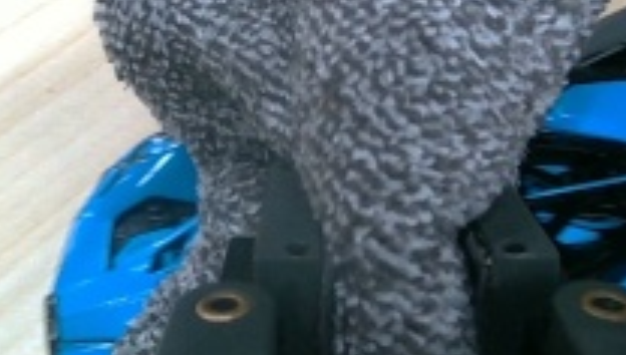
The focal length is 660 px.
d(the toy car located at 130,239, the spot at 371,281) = 7cm.
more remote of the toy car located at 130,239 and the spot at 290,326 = The toy car located at 130,239.
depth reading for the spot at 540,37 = 8cm.
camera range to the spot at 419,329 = 8cm.
